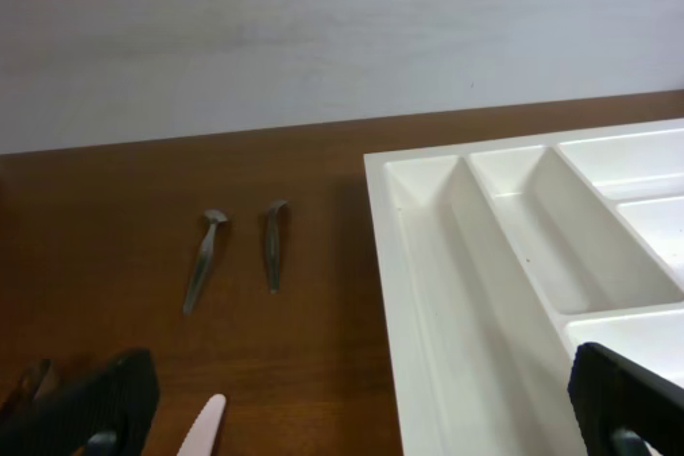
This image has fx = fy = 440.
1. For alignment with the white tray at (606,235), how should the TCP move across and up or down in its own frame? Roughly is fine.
Shift 18 cm to the right and 8 cm down.
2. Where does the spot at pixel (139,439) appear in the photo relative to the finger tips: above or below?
In the photo, the spot at pixel (139,439) is below the finger tips.
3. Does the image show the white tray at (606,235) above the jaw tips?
Yes.
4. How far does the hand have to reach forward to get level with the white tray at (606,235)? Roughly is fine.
21 cm along the approach axis.
